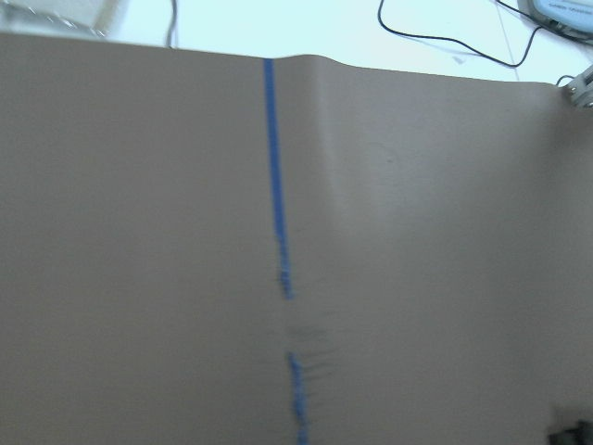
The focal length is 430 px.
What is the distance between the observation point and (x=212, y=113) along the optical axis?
1.563 ft

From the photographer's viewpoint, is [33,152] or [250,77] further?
[250,77]

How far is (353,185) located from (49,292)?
0.311 meters

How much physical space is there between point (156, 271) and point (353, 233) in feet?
0.641

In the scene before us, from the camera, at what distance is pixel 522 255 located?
1.432 ft

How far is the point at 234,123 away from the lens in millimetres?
474

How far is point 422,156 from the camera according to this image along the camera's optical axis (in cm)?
47.3

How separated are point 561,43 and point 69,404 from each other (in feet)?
2.718

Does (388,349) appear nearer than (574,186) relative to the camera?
Yes

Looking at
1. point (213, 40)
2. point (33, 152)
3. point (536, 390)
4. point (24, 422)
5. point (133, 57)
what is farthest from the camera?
point (213, 40)

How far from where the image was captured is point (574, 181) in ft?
1.553

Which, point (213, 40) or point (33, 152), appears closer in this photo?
point (33, 152)

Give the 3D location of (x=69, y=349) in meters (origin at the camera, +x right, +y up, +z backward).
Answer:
(-0.200, -0.110, -0.379)

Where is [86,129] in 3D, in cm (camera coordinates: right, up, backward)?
(-22.5, 10.2, -46.0)

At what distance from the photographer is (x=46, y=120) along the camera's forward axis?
46.1 cm

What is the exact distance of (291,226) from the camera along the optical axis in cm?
43.3

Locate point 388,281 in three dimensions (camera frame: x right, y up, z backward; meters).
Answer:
(0.089, -0.055, -0.418)

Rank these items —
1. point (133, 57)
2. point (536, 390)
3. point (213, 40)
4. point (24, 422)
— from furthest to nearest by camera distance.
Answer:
1. point (213, 40)
2. point (133, 57)
3. point (536, 390)
4. point (24, 422)

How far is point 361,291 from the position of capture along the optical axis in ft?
1.354

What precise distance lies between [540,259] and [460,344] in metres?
0.128

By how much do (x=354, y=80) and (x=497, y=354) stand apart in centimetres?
33.1

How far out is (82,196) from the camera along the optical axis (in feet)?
1.418

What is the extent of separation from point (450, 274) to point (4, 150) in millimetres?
473
